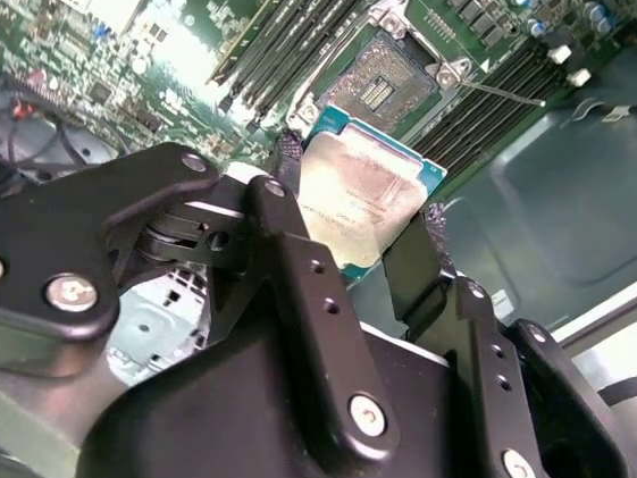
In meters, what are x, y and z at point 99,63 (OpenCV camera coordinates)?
(-0.133, -0.107, 0.268)

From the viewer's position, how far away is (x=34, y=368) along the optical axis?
5.8 centimetres

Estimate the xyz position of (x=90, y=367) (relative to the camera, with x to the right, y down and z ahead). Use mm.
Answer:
(-32, 18, 64)

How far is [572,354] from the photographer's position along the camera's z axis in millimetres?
192

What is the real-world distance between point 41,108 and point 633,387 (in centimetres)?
44.2

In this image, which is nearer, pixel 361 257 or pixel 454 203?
pixel 361 257

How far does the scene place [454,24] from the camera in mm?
254

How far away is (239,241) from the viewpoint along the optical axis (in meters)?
0.106

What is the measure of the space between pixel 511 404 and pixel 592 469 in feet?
0.074

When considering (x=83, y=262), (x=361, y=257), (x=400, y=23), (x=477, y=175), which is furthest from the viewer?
(x=477, y=175)

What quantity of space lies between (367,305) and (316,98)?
15.0 centimetres

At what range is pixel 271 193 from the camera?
109mm

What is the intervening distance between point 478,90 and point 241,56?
0.477 feet

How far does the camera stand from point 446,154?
299 mm

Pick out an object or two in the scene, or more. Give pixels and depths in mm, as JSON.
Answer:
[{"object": "thin metal locking lever", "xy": [501, 94], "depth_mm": 276}, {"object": "cpu", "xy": [359, 202], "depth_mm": 145}]

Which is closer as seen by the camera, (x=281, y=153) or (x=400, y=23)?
(x=281, y=153)

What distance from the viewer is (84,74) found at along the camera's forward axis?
272mm

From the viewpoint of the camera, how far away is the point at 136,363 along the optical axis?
30.3 cm
